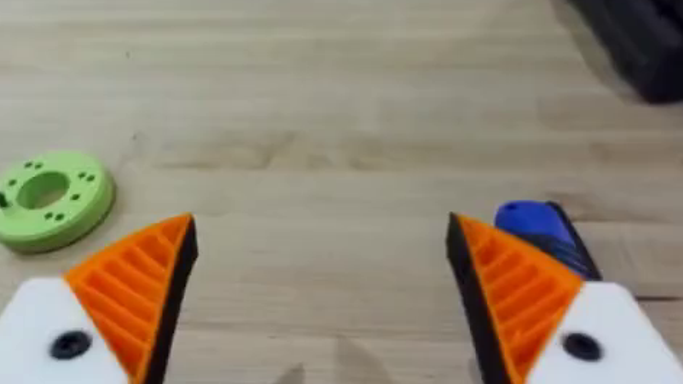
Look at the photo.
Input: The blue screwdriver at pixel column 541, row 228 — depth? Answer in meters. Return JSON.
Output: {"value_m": 0.323}
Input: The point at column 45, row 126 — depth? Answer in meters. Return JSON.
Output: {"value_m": 0.459}
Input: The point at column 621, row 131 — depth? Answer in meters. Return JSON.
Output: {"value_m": 0.425}
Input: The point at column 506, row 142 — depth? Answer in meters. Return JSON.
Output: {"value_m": 0.422}
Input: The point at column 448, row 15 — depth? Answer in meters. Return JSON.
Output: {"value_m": 0.548}
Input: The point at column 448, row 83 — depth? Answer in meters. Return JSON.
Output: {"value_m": 0.473}
